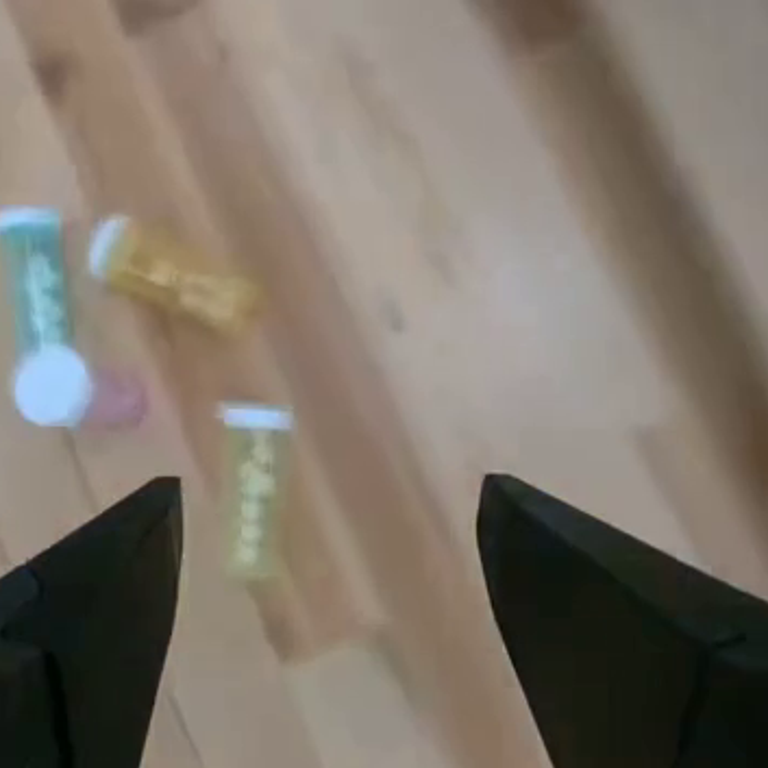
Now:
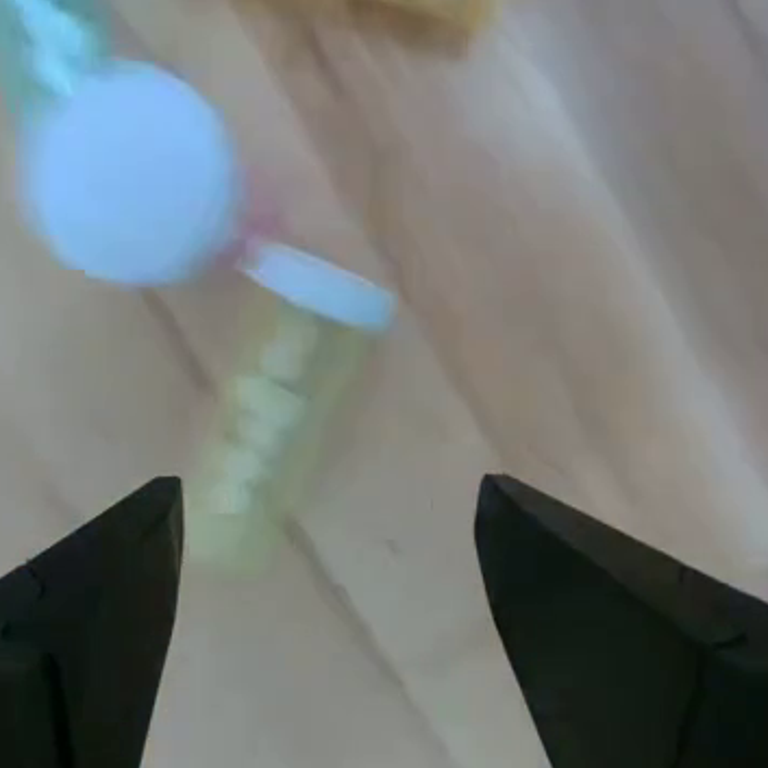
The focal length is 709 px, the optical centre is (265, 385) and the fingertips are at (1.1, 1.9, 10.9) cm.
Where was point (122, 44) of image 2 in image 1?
[74, 318]
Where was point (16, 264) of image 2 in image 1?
[5, 413]
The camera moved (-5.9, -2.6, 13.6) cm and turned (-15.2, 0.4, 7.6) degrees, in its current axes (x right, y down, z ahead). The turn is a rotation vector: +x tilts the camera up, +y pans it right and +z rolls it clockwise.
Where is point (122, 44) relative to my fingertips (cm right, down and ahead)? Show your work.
In image 1: (74, 318)
Lens distortion: small
With the camera's turn undone = (74, 318) rotated by (15.2, -0.4, -7.6) degrees = (37, 148)
Parallax in y = 148 - 44 = 104 px
Pixels from centre = 148 - 385 = -237 px
Depth = (focal length * move down - pixels from centre * move ahead) / parallax = (709 * (-2.6) - (-237) * 13.6) / 104 = (-1843.4 - (-3223.2)) / 104 = 1379.8 / 104 = 13.3 cm
Right of the camera = (x - centre x) * depth / focal length = (122 - 265) * 13.3 / 709 = -2.7 cm
Down from the camera = (y - centre y) * depth / focal length = (44 - 385) * 13.3 / 709 = -6.4 cm
From the fingertips = (right, down, depth) - fingertips = (-2.7, -6.4, 13.3) - (1.1, 1.9, 10.9) = (-3.8, -8.3, 2.4) cm
Would the fingertips close on that exact spot? no
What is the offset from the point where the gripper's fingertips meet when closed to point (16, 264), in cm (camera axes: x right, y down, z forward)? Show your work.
In image 1: (5, 413)
Lens distortion: small, but there's too little parallax to triangulate reliably
Depth ≈ 15.3 cm
Right of the camera = (x - centre x) * depth / focal length = (16 - 265) * 15.3 / 709 = -5.4 cm
Down from the camera = (y - centre y) * depth / focal length = (264 - 385) * 15.3 / 709 = -2.6 cm
From the fingertips = (right, down, depth) - fingertips = (-5.4, -2.6, 15.3) - (1.1, 1.9, 10.9) = (-6.5, -4.5, 4.4) cm
Would the fingertips close on that exact spot? no
